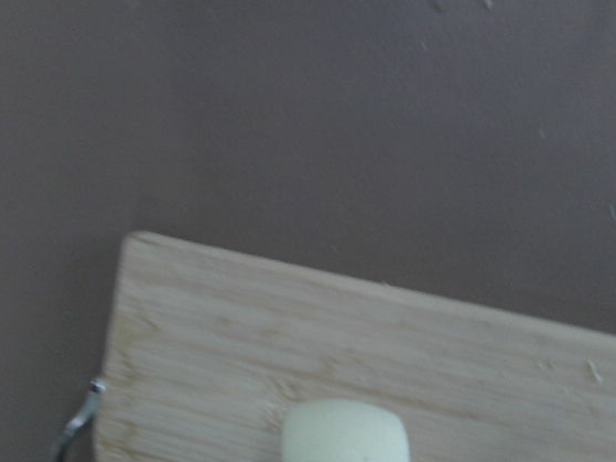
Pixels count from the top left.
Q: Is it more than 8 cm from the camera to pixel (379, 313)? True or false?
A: true
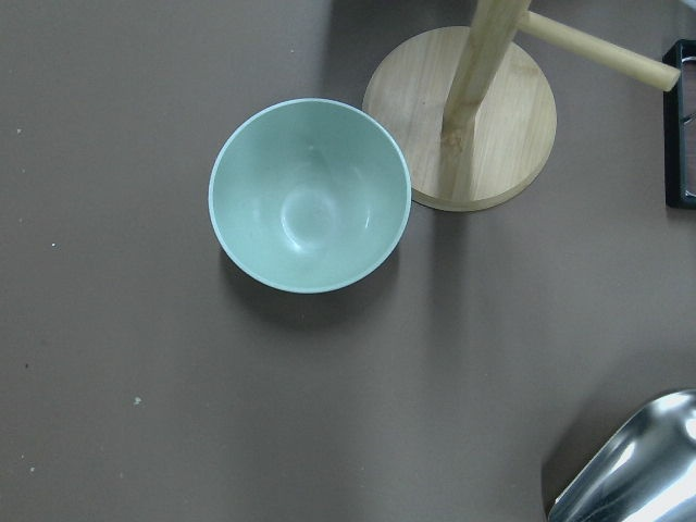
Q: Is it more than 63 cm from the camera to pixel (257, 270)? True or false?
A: false
